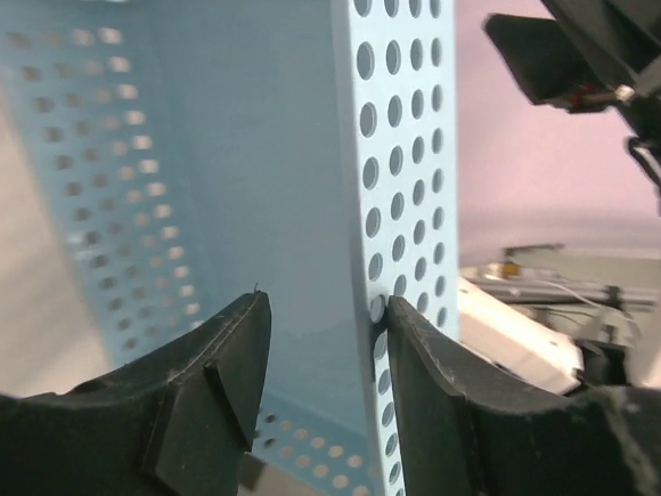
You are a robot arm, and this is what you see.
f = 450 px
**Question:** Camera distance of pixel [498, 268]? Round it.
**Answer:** It's 81 centimetres away.

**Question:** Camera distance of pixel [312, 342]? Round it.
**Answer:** It's 26 centimetres away.

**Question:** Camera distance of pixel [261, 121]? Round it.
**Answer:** It's 22 centimetres away.

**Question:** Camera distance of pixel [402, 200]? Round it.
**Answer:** It's 14 centimetres away.

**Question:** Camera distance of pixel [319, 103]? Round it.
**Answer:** It's 20 centimetres away.

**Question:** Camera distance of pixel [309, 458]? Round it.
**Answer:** It's 26 centimetres away.

